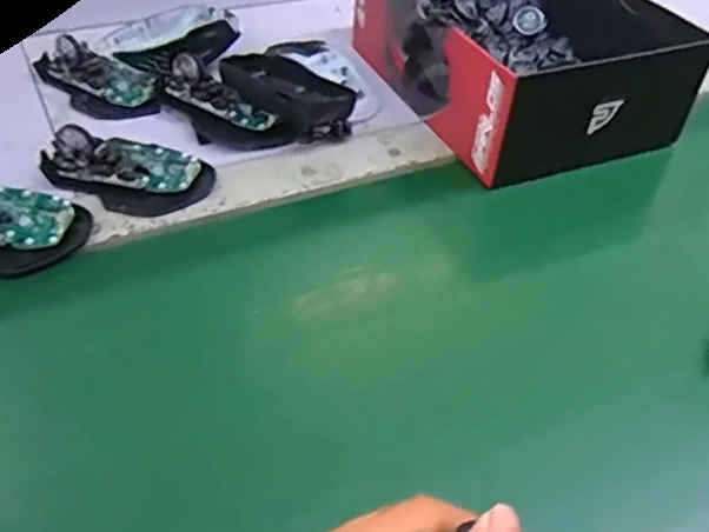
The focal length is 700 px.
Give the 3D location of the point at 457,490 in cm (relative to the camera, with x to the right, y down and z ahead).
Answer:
(6.8, 14.8, 46.4)

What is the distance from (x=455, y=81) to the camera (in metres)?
0.51

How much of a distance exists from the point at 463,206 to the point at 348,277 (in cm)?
9.9

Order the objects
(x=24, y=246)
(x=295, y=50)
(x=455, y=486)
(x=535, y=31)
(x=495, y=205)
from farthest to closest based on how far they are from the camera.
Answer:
1. (x=535, y=31)
2. (x=295, y=50)
3. (x=495, y=205)
4. (x=455, y=486)
5. (x=24, y=246)

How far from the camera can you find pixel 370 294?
498mm

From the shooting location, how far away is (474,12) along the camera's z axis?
0.64 metres

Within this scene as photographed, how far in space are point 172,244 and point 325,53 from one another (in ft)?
0.70

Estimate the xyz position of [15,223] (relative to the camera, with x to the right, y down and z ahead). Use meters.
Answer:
(-0.207, -0.026, 0.429)

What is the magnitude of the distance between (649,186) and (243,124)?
31.8 cm

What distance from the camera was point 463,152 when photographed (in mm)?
531

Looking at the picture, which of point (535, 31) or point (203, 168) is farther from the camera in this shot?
point (535, 31)

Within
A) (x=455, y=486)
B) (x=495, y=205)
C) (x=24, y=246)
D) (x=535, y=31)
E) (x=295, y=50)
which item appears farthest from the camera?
(x=535, y=31)

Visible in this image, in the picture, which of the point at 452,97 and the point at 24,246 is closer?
the point at 24,246

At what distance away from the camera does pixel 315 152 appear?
0.53m

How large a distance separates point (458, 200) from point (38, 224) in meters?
0.28

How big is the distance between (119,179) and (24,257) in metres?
0.08

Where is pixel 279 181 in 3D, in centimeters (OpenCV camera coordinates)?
(-5.3, -6.0, 49.8)

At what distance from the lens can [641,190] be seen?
54.2 centimetres

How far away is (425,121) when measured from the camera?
1.858ft

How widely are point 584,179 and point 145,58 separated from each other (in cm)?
35.9

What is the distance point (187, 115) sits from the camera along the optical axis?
1.769 feet

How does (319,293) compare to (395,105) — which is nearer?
(319,293)

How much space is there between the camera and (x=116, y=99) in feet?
1.82
